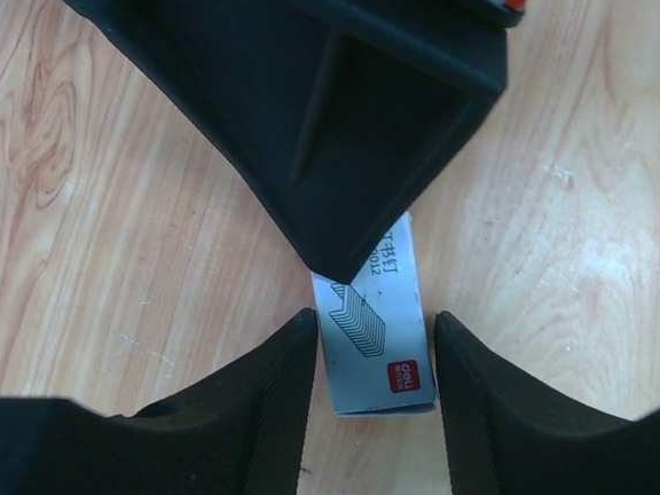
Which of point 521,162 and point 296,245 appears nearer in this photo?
point 296,245

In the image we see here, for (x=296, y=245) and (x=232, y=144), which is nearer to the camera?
(x=232, y=144)

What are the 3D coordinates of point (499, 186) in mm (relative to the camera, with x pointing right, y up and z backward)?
(52, 19, -149)

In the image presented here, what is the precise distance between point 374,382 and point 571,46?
118mm

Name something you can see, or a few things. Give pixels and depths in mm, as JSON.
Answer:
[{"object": "small white staple box", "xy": [377, 355], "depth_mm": 137}]

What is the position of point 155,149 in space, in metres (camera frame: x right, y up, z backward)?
(-0.060, 0.034, -0.177)

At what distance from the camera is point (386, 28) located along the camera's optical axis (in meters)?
0.065

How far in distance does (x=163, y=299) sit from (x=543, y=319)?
124 mm

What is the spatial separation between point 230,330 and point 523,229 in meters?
0.099

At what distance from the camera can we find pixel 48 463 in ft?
0.112

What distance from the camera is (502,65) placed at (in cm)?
6.7

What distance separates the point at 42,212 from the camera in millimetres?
186

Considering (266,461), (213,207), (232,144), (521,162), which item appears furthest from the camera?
(213,207)

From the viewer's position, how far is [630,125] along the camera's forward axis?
141 millimetres

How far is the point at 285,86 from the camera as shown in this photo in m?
0.090

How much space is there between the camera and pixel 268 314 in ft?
0.537

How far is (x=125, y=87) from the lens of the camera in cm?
18.2

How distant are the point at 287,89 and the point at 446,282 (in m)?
0.084
